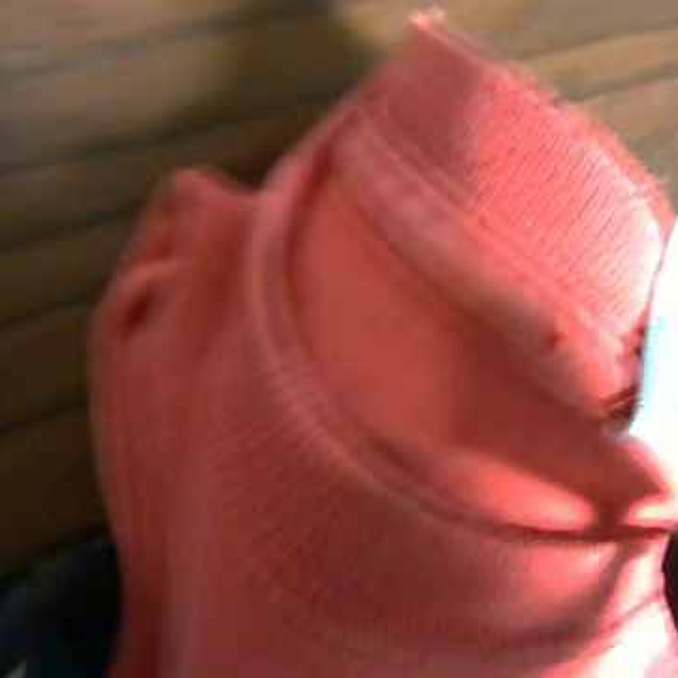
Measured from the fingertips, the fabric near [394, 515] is 16 millimeters away.
